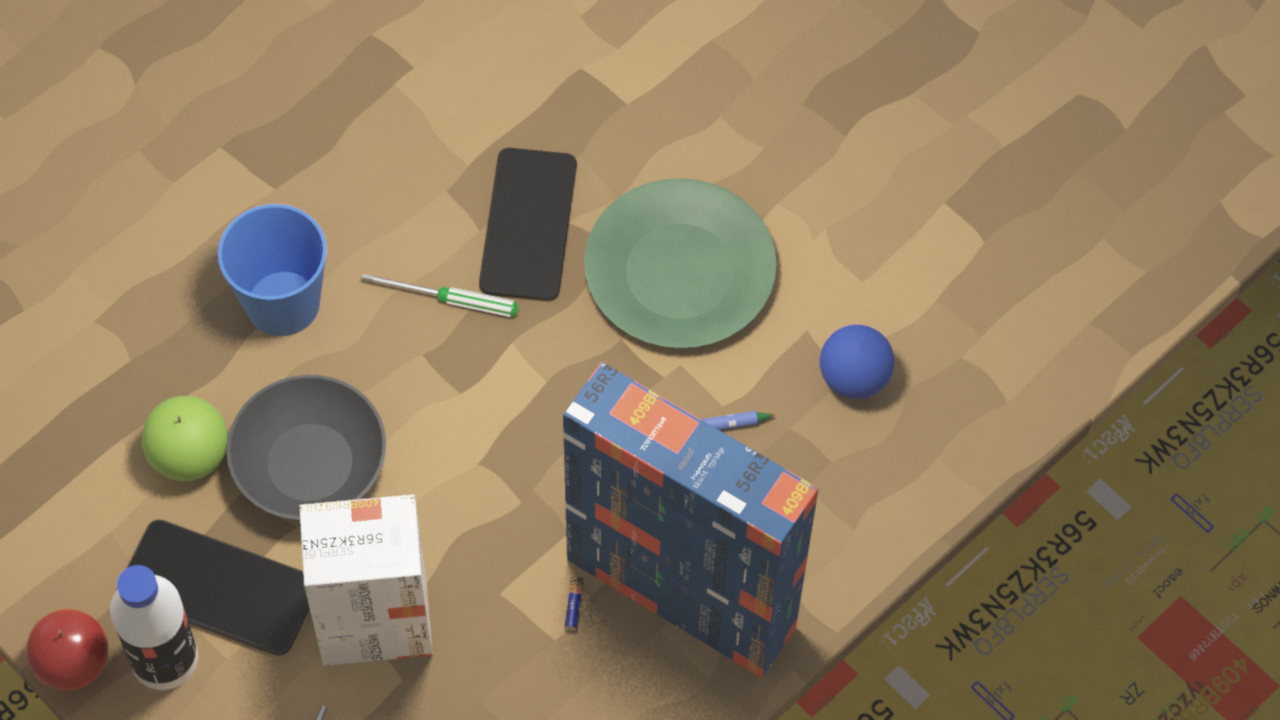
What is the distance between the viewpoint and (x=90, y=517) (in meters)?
2.462

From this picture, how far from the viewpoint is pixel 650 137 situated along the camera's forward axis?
8.624ft

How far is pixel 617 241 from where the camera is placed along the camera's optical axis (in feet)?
8.432

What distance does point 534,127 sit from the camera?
263.2cm

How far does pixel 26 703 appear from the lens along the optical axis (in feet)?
10.521

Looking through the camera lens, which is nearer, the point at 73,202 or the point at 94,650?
the point at 94,650

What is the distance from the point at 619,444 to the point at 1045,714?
1.169 metres

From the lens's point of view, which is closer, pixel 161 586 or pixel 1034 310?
pixel 161 586

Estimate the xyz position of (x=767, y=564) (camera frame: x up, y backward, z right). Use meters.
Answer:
(-0.151, -2.201, 0.094)

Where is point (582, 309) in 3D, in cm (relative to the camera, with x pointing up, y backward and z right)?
(4.3, -255.2, -4.9)

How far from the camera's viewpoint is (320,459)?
8.145 ft

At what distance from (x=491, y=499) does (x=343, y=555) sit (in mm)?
237

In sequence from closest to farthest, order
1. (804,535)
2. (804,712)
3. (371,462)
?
(804,535) → (371,462) → (804,712)

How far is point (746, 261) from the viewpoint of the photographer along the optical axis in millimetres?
2564

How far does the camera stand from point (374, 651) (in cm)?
238.9

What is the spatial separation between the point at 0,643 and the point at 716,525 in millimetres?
623

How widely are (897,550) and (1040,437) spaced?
6.37 inches
